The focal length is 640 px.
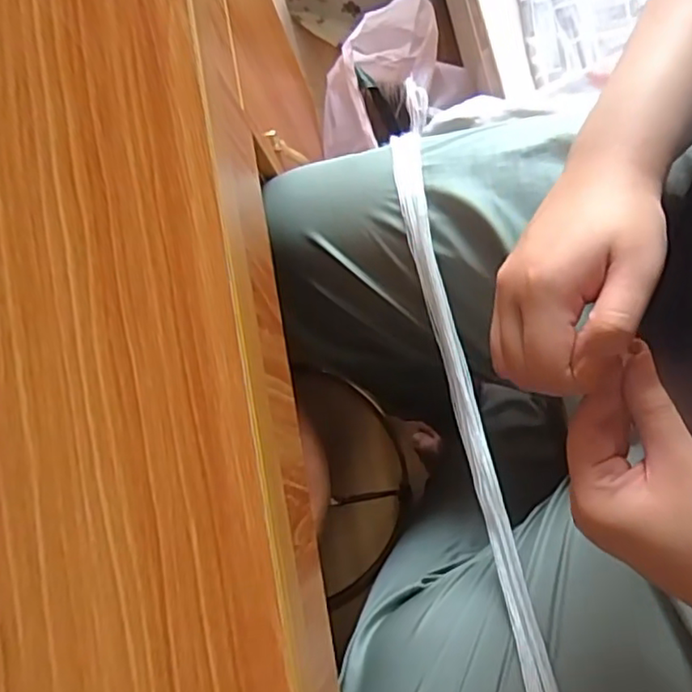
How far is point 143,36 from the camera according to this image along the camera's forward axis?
27.9 centimetres

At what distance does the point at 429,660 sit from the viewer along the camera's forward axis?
43.7cm

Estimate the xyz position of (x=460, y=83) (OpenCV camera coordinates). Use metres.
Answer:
(0.161, -0.357, 0.847)

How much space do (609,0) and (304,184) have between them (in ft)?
1.289

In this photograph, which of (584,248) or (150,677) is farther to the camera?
(584,248)

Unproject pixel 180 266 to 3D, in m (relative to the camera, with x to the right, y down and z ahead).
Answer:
(-0.059, -0.031, 0.259)

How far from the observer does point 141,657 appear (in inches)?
9.18

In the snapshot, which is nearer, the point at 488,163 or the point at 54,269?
the point at 54,269

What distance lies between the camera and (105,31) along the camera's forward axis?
0.282 meters

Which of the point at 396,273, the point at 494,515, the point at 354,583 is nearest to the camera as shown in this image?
the point at 494,515

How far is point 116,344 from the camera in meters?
0.256

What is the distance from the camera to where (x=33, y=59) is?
0.287 meters

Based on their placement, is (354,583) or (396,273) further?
(354,583)

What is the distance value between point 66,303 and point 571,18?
0.584 metres

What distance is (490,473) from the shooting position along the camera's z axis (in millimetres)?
425

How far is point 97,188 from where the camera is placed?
0.889 ft

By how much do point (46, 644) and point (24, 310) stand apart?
11.8cm

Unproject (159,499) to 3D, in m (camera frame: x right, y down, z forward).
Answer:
(-0.062, 0.054, 0.242)

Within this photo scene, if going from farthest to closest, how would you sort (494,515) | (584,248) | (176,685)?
(494,515) → (584,248) → (176,685)

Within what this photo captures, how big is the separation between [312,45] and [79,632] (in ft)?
3.767

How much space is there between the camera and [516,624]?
1.321ft

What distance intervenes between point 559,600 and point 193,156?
0.348m

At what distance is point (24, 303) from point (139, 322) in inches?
1.74
